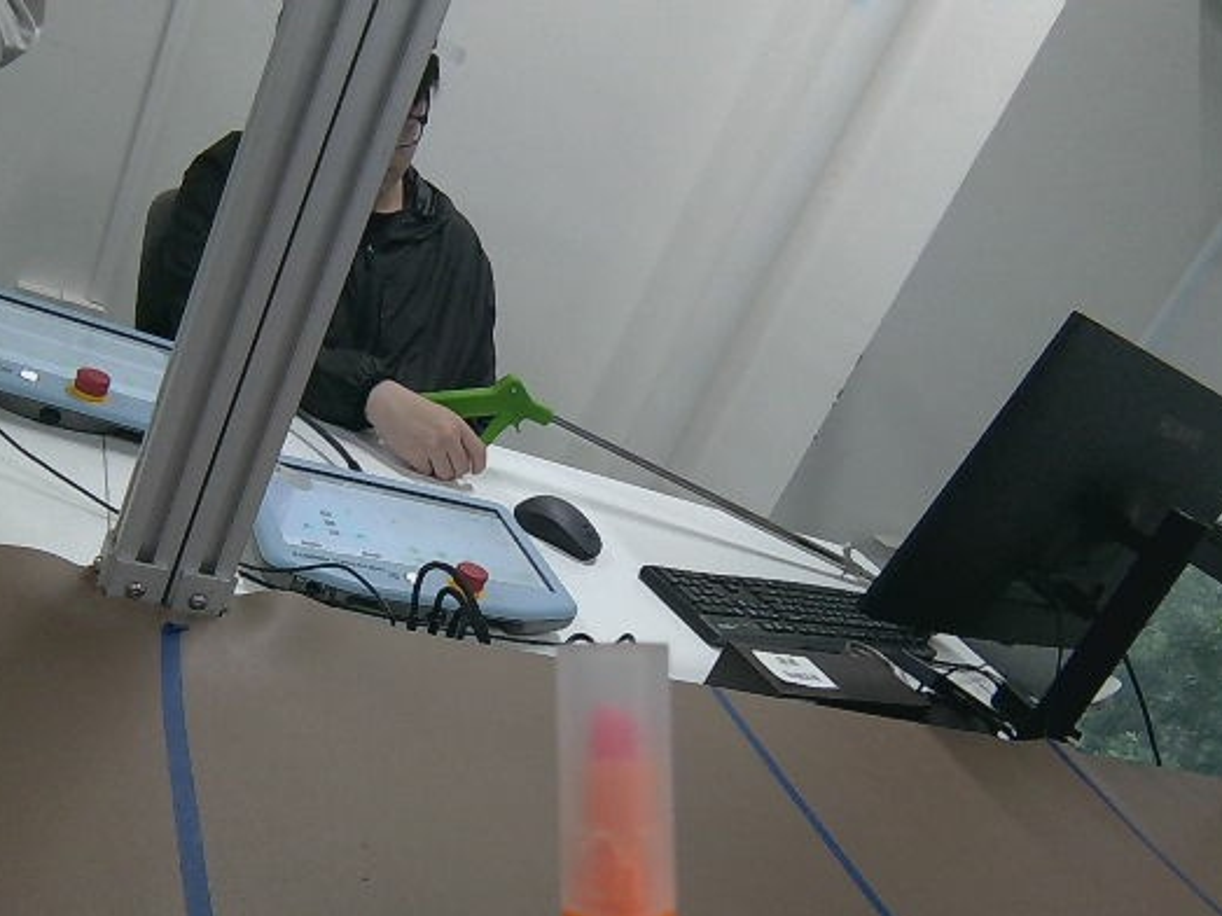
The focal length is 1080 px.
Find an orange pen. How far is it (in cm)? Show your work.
Location: (615, 688)
Opposite edges: (565, 884), (674, 882)
Apparent size = √((674 − 565)² + (884 − 882)²) = 109 px
True size ≈ 1.5 cm
Distance = focal length × true size ÷ apparent size = 1080 × 1.5 ÷ 109 = 14.9 cm
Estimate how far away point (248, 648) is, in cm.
58.3
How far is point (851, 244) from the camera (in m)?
2.377
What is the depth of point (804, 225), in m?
2.506
